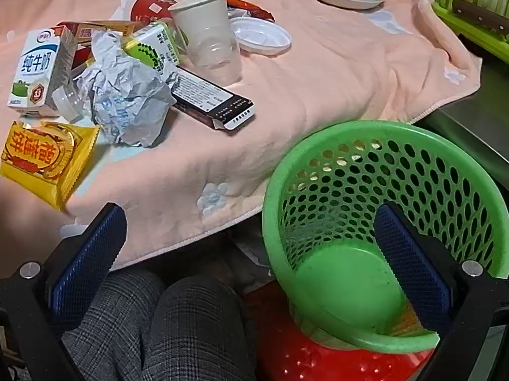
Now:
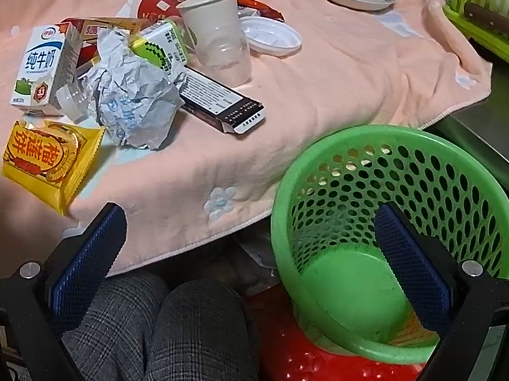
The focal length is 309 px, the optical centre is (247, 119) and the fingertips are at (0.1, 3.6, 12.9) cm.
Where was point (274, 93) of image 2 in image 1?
[263, 91]
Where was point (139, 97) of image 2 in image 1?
[132, 96]
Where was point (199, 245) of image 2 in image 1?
[193, 241]
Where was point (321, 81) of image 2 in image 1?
[311, 79]
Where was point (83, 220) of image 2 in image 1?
[80, 217]
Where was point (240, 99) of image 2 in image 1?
[230, 97]
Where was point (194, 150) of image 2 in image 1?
[186, 147]
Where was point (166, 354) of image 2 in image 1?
[162, 349]
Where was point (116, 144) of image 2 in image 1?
[110, 142]
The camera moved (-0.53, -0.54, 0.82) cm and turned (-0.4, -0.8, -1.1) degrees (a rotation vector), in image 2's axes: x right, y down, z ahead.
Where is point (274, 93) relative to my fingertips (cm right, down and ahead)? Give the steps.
In image 1: (263, 91)
Lens distortion: small
With the camera's turn undone = (263, 91) rotated by (0.4, 0.8, 1.1) degrees = (268, 89)
Shift in x = 268 - 274 = -6 px, too small to triangulate
Depth: about 33.6 cm
Right of the camera = (x - centre x) * depth / focal length = (274 - 247) * 33.6 / 309 = 2.9 cm
Down from the camera = (y - centre y) * depth / focal length = (93 - 119) * 33.6 / 309 = -2.8 cm
Offset = (right, down, depth) - fingertips = (2.9, -2.8, 33.6) - (0.1, 3.6, 12.9) = (2.8, -6.4, 20.7) cm
Between the fingers? no
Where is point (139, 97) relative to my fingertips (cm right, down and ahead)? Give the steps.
In image 1: (132, 96)
Lens distortion: small
With the camera's turn undone = (132, 96) rotated by (0.4, 0.8, 1.1) degrees = (137, 92)
Shift in y = 92 - 97 = -5 px, too small to triangulate
Depth: about 24.9 cm
Right of the camera: about -9.1 cm
Down from the camera: about -1.8 cm
Offset = (right, down, depth) - fingertips = (-9.1, -1.8, 24.9) - (0.1, 3.6, 12.9) = (-9.2, -5.4, 12.0) cm
Between the fingers? no
